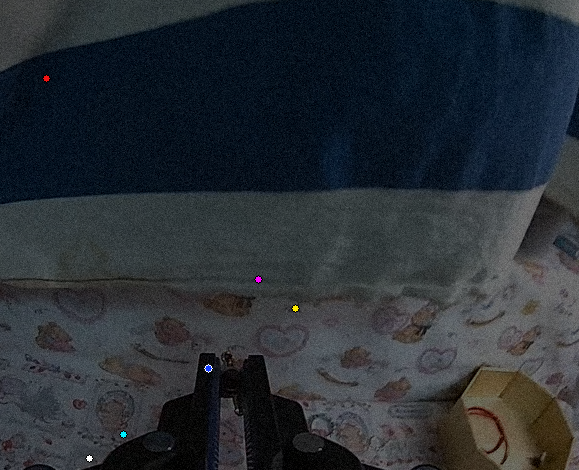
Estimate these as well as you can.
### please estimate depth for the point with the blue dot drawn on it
approximately 10.8 cm

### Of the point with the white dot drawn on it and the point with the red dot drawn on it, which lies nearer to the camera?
the point with the red dot drawn on it

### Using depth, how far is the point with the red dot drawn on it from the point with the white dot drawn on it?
approximately 22.0 cm

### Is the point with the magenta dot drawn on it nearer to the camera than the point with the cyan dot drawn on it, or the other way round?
the point with the magenta dot drawn on it

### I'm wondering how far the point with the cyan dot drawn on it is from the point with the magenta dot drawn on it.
approximately 16.7 cm

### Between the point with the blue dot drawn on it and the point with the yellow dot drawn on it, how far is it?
approximately 13.9 cm

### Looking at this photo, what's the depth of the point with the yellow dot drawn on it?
approximately 24.4 cm

